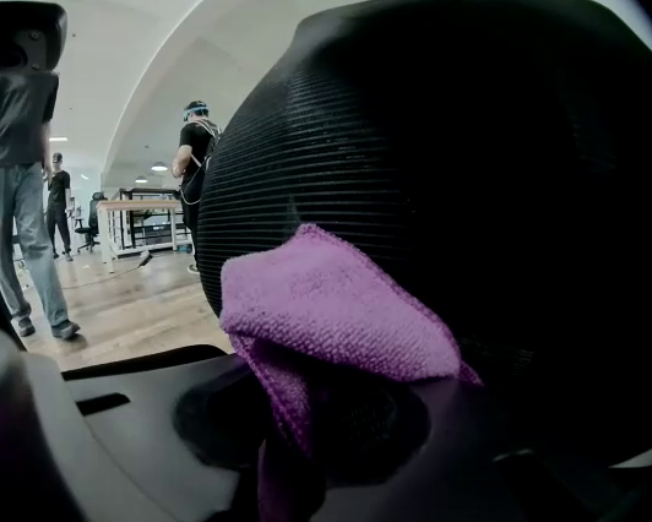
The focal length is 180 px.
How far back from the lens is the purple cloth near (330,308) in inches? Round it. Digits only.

3

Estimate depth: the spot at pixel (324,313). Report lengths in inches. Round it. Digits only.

3

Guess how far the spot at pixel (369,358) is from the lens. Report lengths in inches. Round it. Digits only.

3

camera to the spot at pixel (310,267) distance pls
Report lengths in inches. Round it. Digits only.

3

